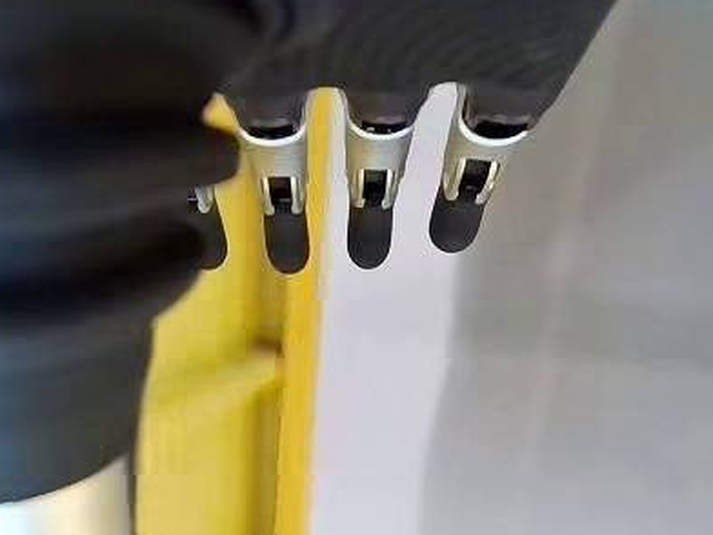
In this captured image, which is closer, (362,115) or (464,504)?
(362,115)

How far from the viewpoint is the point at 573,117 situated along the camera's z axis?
0.733m

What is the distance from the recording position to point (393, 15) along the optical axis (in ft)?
0.248

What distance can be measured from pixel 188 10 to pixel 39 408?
0.041 m

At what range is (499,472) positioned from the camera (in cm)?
80.7

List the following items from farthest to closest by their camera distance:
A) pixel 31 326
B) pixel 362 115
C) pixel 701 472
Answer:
pixel 701 472
pixel 362 115
pixel 31 326

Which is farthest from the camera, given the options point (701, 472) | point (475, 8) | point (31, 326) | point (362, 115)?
point (701, 472)

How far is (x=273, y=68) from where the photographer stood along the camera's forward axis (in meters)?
0.085

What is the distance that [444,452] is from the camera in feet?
2.706

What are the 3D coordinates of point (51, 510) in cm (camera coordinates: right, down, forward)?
(-3.4, 2.7, 5.9)

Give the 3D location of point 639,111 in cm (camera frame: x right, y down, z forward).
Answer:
(32.6, -17.5, 71.5)

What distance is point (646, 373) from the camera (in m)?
0.742

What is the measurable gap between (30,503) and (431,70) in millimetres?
74

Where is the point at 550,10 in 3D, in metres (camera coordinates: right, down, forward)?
(0.024, -0.032, 0.080)

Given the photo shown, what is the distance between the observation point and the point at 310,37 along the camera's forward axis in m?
0.075

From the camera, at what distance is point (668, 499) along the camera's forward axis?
0.748 metres

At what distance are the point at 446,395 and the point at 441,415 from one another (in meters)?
0.033

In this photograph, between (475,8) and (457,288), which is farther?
(457,288)

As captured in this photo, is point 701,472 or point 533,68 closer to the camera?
point 533,68

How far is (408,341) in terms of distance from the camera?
0.821 m

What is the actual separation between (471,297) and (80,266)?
758mm

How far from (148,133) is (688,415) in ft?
2.737

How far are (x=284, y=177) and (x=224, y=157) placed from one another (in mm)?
96
